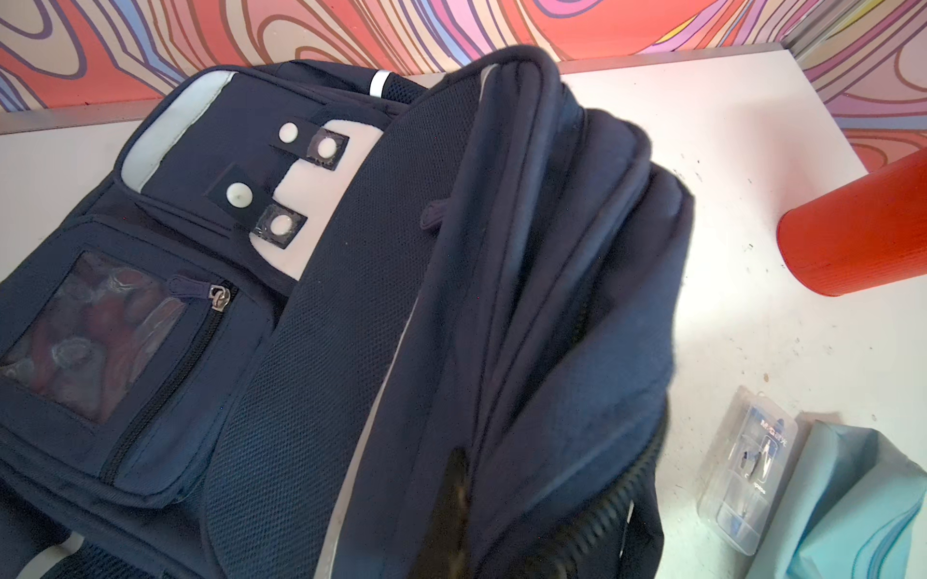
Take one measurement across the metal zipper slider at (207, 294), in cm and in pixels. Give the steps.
Real span ≈ 4.3 cm
Edge pixels: (167, 281), (230, 302)
Span in the image = √((230 − 167)² + (302 − 281)²) = 66 px
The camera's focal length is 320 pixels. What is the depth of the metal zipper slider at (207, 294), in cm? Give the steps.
Distance from the camera = focal length × real span ÷ span in the image = 320 × 4.3 ÷ 66 = 20.8 cm
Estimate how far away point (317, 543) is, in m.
0.14
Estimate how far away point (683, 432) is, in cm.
29.9
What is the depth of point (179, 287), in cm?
21.8
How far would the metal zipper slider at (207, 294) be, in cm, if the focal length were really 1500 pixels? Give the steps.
Distance from the camera = focal length × real span ÷ span in the image = 1500 × 4.3 ÷ 66 = 97.7 cm
